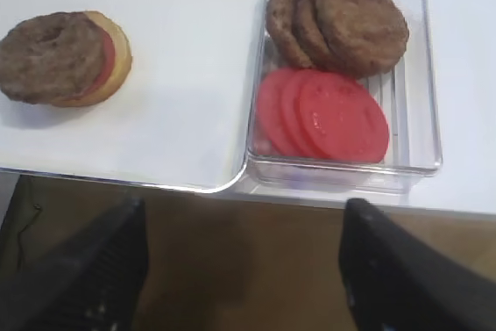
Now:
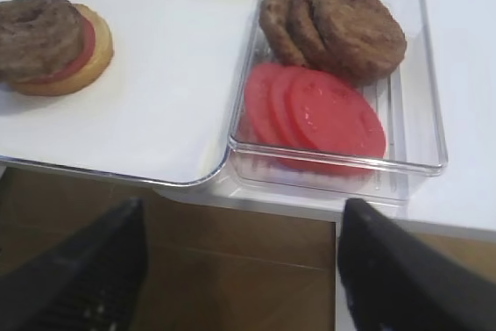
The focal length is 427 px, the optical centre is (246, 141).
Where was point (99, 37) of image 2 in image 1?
[118, 47]
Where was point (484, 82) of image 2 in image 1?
[484, 62]
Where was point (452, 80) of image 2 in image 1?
[454, 62]
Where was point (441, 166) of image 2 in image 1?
[435, 169]
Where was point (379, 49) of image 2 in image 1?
[381, 45]
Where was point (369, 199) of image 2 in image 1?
[373, 190]
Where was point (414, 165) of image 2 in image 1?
[412, 167]
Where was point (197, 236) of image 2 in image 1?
hidden
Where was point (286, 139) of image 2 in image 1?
[298, 145]
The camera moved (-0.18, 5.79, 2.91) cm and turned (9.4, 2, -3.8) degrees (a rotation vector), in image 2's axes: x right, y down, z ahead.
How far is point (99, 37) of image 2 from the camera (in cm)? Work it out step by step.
Match in image 1: (118, 47)
Lens distortion: small
Without the rotation = (118, 47) rotated by (-9.4, -2, 3.8) degrees = (109, 109)
Disparity in y = 109 - 37 = 72 px
Pixels from centre = 109 - 141 = -32 px
Depth = (focal length * move down - pixels from centre * move ahead) / disparity = (427 * 5.79 - (-32) * 2.91) / 72 = (2472.33 - (-93.12)) / 72 = 2565.45 / 72 = 35.6 cm
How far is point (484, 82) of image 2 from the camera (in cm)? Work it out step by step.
Match in image 1: (484, 62)
Lens distortion: small
Without the rotation = (484, 62) rotated by (-9.4, -2, 3.8) degrees = (464, 149)
Disparity in y = 149 - 82 = 67 px
Pixels from centre = 149 - 141 = 8 px
Depth = (focal length * move down - pixels from centre * move ahead) / disparity = (427 * 5.79 - 8 * 2.91) / 67 = (2472.33 - 23.28) / 67 = 2449.05 / 67 = 36.6 cm
